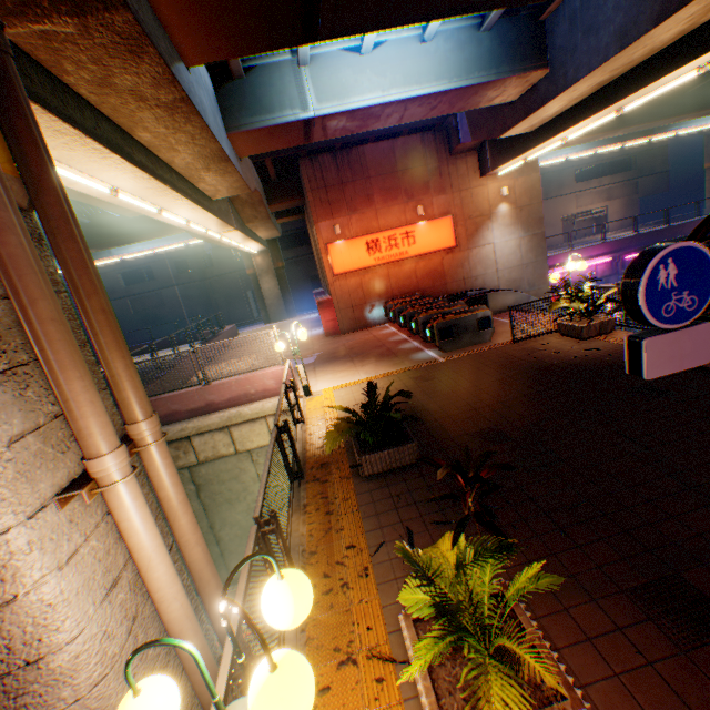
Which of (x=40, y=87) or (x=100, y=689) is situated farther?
(x=40, y=87)

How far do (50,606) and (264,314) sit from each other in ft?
102

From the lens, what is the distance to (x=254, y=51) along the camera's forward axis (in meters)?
6.59

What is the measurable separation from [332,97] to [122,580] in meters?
11.6

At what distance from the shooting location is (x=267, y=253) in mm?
30422

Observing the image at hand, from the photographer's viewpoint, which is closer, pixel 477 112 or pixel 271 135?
pixel 271 135

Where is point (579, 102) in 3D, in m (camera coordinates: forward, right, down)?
(11.48, 7.26, -8.16)

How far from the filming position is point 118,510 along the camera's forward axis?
230cm

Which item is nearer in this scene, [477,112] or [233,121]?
[233,121]

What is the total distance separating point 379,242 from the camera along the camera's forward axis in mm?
18281

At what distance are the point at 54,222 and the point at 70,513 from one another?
1894 mm

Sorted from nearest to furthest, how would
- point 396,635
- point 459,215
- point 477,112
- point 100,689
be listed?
point 100,689 → point 396,635 → point 477,112 → point 459,215

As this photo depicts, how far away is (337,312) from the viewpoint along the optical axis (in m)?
19.0

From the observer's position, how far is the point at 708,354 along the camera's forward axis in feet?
8.05

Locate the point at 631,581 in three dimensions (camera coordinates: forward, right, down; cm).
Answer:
(347, 271, 222)

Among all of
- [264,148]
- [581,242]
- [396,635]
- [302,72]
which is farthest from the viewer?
[581,242]

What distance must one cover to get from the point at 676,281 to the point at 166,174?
9.71m

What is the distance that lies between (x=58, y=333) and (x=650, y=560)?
5.47 meters

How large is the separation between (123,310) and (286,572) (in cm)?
4678

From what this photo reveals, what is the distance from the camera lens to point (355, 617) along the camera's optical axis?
375 centimetres

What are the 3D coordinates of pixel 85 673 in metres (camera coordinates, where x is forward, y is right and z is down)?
(2.16, -1.63, 1.94)

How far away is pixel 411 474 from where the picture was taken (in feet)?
19.5

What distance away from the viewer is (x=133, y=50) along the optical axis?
4.65 meters
